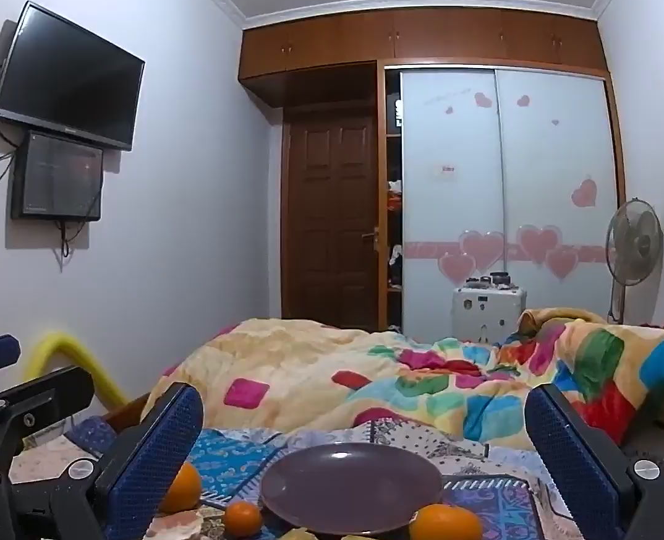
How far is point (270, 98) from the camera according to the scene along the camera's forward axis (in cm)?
280.8

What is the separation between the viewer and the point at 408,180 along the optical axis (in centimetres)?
222.4

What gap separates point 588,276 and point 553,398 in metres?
2.310

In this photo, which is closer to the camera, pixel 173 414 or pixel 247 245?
pixel 173 414

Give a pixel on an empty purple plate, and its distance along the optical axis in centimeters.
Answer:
[353,486], 37.7 centimeters

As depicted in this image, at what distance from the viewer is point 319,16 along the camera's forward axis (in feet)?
7.426

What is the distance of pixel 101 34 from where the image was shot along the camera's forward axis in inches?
47.14

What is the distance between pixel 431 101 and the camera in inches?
84.68

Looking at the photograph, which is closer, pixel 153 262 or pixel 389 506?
pixel 389 506

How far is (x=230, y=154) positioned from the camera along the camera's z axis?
244.5 centimetres

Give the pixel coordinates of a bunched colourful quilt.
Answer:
(435, 373)

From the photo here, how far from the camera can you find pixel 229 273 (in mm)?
2483

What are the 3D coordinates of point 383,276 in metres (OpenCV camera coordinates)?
(0.302, 0.036, 2.235)

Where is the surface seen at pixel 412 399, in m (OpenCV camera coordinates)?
(0.160, 0.261, 0.732)

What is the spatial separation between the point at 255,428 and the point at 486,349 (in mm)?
806

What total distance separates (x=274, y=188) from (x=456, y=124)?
1.559 m

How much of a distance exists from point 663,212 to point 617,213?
31.8cm

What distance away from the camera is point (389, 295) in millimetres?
2295

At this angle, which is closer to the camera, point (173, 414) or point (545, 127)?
point (173, 414)
